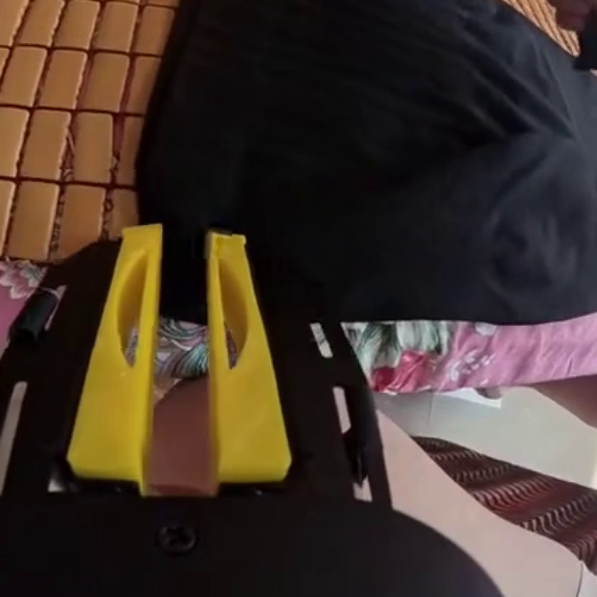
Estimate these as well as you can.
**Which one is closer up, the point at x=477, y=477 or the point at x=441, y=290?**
the point at x=441, y=290

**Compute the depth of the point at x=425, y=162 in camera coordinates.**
0.235 m

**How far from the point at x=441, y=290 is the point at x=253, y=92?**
0.160 m

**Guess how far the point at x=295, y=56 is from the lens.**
0.210 m

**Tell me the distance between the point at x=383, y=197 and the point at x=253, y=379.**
0.166 m

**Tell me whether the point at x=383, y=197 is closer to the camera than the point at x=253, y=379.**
no

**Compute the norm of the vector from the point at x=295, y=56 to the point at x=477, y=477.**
0.650 m

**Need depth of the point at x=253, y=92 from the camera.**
0.199 m

